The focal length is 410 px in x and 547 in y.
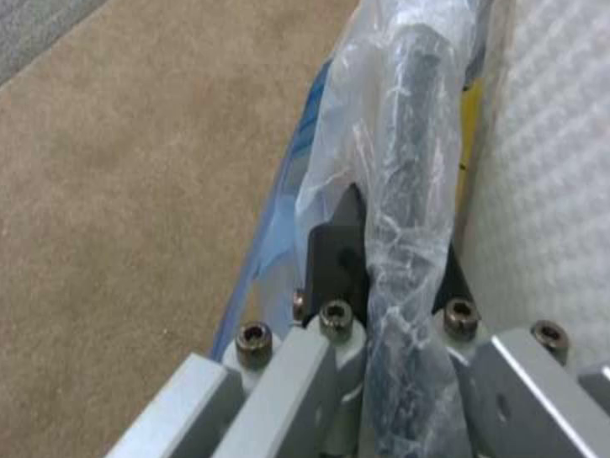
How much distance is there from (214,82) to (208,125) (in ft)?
0.249

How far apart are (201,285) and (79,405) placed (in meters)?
0.142

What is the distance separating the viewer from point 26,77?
0.591 m

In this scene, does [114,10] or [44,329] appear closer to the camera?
[44,329]

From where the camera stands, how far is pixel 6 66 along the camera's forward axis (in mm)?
598

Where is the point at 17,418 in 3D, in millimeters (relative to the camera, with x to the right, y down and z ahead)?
(-257, 127, 387)

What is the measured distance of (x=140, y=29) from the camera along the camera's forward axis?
68.3 centimetres

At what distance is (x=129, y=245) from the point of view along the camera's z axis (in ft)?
1.595

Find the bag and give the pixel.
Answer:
[400, 127]

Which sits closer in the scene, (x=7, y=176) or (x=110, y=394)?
(x=110, y=394)

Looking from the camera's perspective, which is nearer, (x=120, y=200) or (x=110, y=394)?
(x=110, y=394)

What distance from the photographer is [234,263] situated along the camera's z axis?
492 millimetres

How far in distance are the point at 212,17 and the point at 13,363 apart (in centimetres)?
50.9

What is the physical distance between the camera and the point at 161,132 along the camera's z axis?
57.8cm

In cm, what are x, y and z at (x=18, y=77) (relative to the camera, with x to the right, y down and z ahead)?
(-39.3, -15.6, 58.9)

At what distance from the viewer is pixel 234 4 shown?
762mm

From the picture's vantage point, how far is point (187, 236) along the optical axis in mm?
503

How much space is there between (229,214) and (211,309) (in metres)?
0.103
